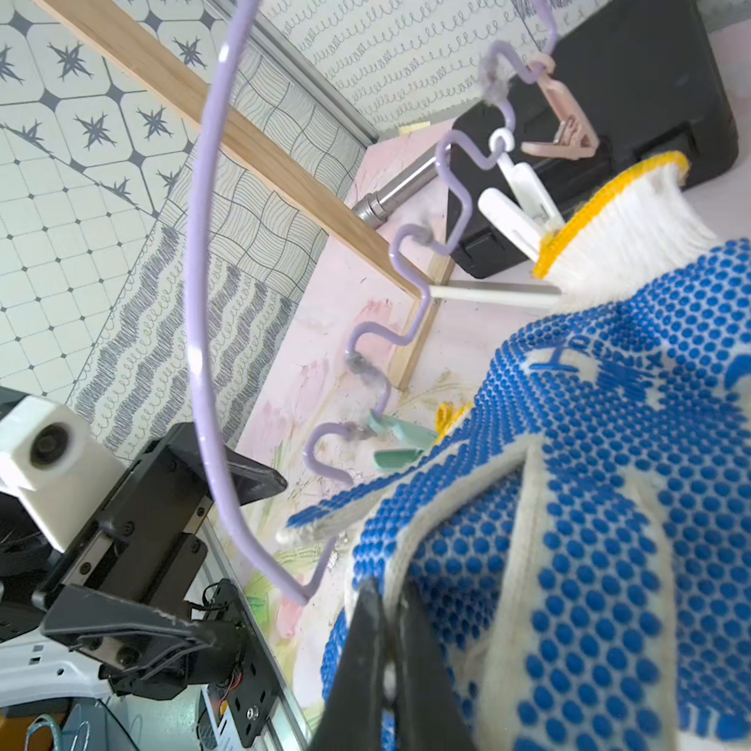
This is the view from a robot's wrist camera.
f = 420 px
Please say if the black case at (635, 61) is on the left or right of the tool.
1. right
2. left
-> 1
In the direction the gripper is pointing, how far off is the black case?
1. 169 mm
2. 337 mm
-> 2
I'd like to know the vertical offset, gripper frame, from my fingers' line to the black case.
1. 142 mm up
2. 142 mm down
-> 1
